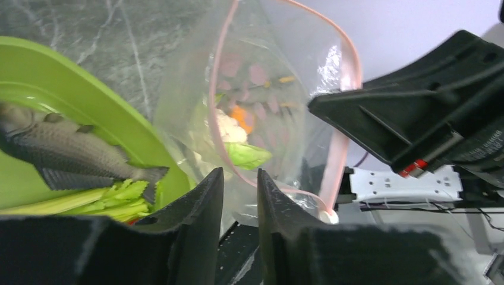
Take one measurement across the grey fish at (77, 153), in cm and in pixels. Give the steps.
Real span ≈ 7.6 cm
Edges: (65, 189), (87, 125)
Apparent span = √((87 − 65)² + (189 − 125)²) = 68 px
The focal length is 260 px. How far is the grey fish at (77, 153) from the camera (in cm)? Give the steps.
Distance = focal length × real span ÷ apparent span = 260 × 7.6 ÷ 68 = 29.1 cm
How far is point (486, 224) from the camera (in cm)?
62.8
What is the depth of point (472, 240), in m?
0.678
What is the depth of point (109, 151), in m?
0.314
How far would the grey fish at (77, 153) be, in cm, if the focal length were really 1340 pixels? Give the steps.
Distance = focal length × real span ÷ apparent span = 1340 × 7.6 ÷ 68 = 149.8 cm
